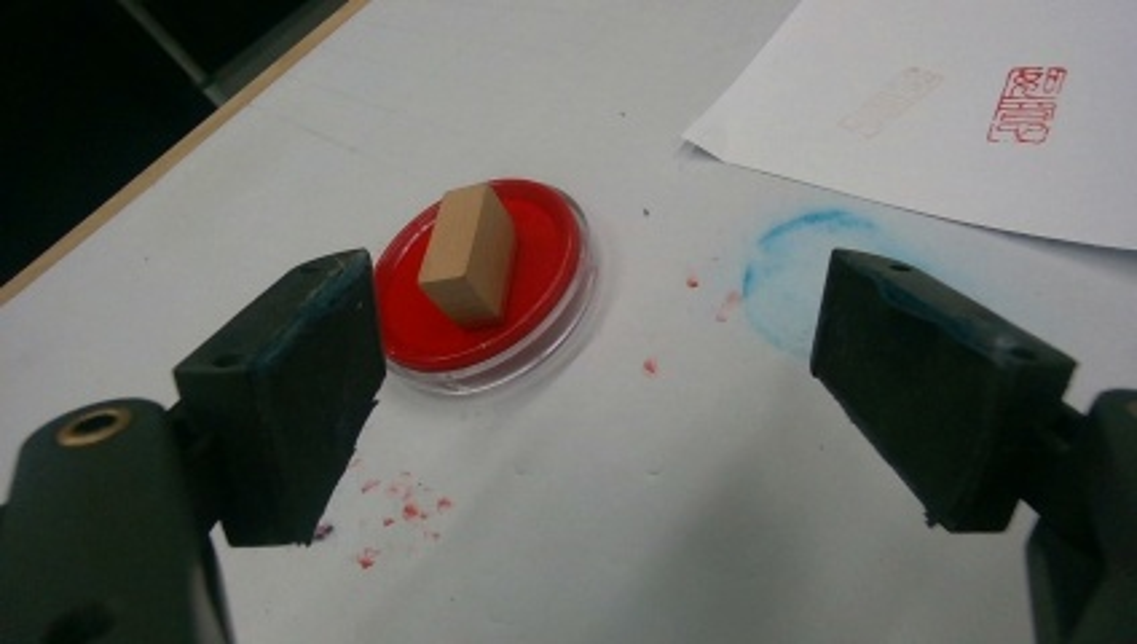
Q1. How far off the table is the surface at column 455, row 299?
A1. 2.7 cm

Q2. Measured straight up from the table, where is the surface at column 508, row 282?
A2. 1.5 cm

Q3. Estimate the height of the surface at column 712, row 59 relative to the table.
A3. 0.0 cm

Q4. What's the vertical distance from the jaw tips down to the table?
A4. 5.4 cm

